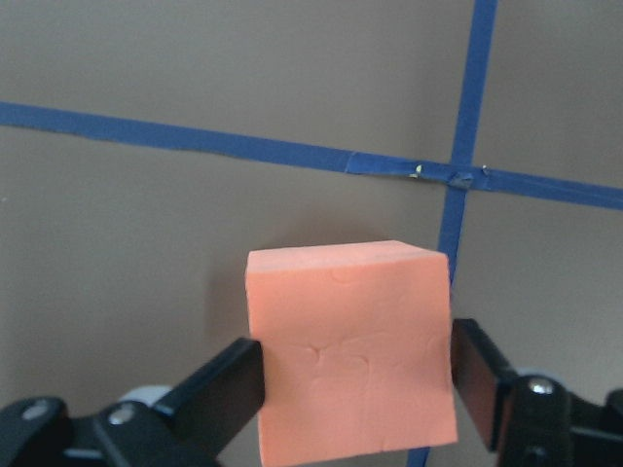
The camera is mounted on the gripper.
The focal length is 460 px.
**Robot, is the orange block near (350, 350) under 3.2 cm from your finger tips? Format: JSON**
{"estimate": true}

